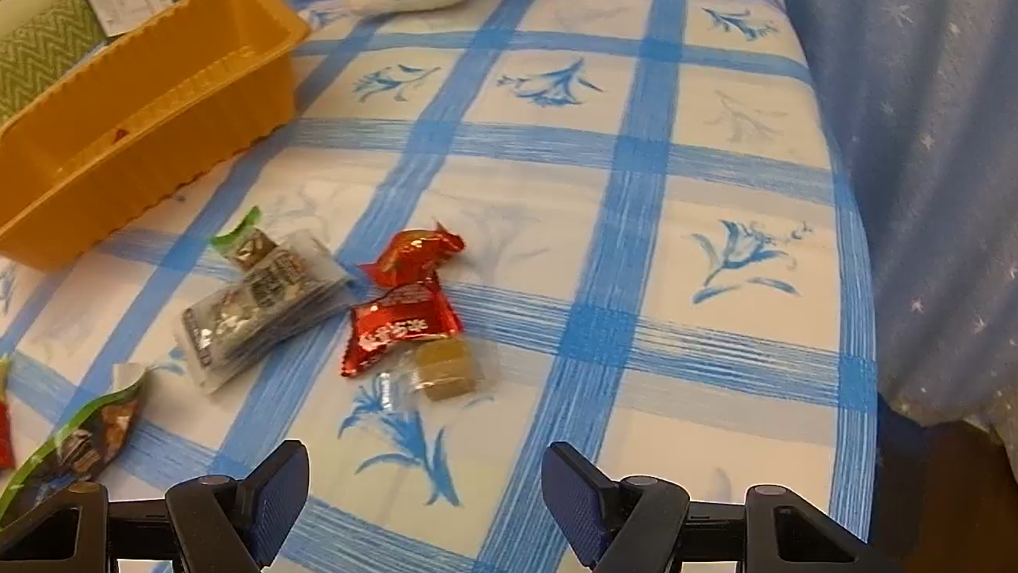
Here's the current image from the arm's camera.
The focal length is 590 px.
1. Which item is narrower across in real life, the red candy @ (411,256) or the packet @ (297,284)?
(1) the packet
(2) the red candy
2
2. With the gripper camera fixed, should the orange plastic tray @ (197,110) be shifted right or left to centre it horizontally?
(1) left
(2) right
2
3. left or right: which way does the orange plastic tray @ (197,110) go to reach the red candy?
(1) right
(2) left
1
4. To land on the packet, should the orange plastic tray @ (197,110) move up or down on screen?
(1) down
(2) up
1
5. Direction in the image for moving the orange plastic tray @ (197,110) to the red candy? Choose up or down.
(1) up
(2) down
2
